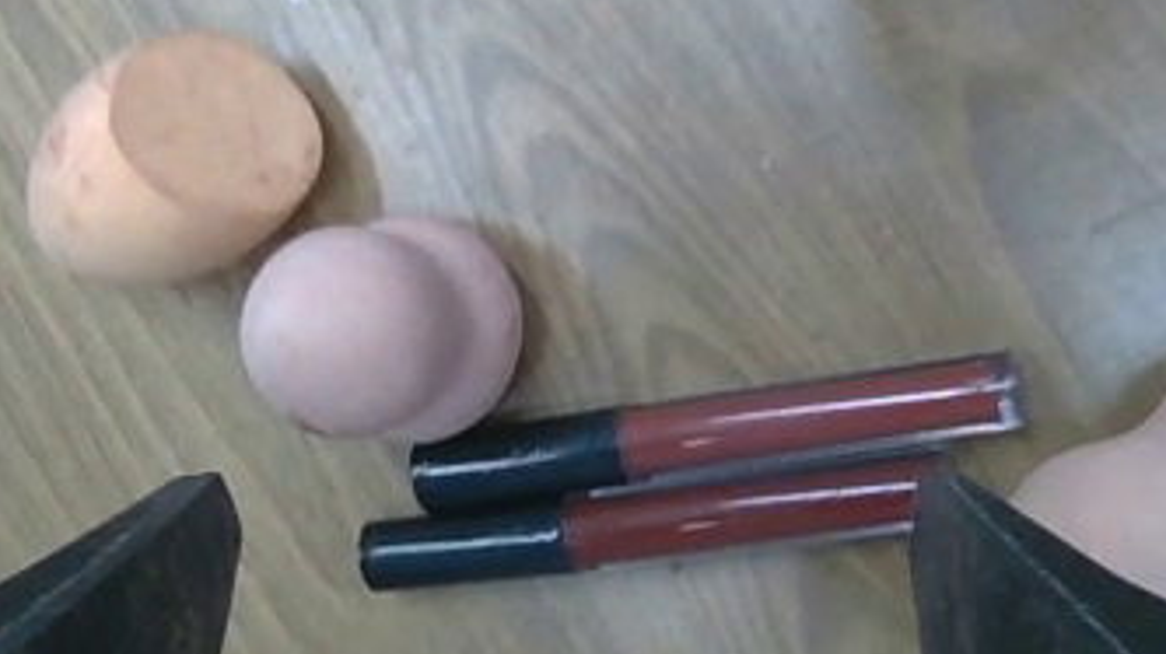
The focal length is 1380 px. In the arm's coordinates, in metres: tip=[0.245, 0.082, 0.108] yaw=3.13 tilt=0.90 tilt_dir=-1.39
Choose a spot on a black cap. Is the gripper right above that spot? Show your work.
Black cap: at (414, 554)
Where the gripper would land: (700, 444)
Error right in the image ≈ -0.051 m
Error up in the image ≈ -0.021 m
Image right, in the arm's axes = (cos(yaw), sin(yaw)) = (cos(3.13), sin(3.13)) = (-1.000, 0.012)
Image up, in the arm's axes = (-sin(yaw), cos(yaw)) = (-0.012, -1.000)
Move = error right * image right + error up * image up = -0.051 * (-1.000, 0.012) + (-0.021) * (-0.012, -1.000) = (0.051, 0.020) m
Target = tip + move = (0.245, 0.082) + (0.051, 0.020) = (0.296, 0.102) m
Distance to move = sqrt(0.051^2 + 0.020^2) = 0.055 m
Lined up (within 0.02 m)? 0.055 >= 0.02, so no
